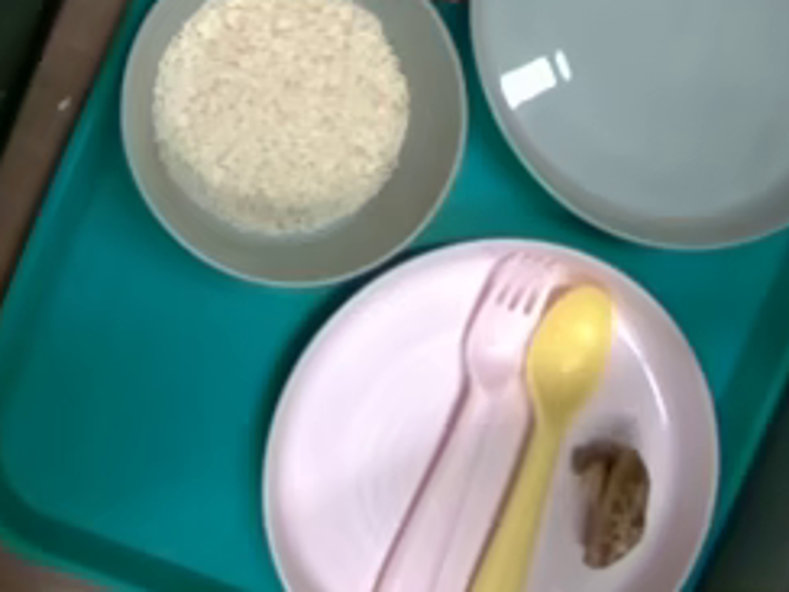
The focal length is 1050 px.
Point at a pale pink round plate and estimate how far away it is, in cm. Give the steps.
Position in the image: (373, 380)
Edges: (266, 473), (716, 473)
Apparent size = 716 - 266 = 450 px
Physical size ≈ 18.5 cm
Distance from the camera = focal length * physical size / apparent size = 1050 * 18.5 / 450 = 43.2 cm
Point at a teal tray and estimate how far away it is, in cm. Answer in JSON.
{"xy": [143, 347], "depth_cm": 40.5}
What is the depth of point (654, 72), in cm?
42.4
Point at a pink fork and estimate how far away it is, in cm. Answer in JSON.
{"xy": [438, 541], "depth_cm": 42.5}
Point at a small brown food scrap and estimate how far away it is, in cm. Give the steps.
Position in the image: (606, 460)
Edges: (607, 440), (620, 559)
Apparent size = sqrt((620 - 607)^2 + (559 - 440)^2) = 120 px
Physical size ≈ 4.7 cm
Distance from the camera = focal length * physical size / apparent size = 1050 * 4.7 / 120 = 41.1 cm
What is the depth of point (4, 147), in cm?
39.2
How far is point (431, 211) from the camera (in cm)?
37.7
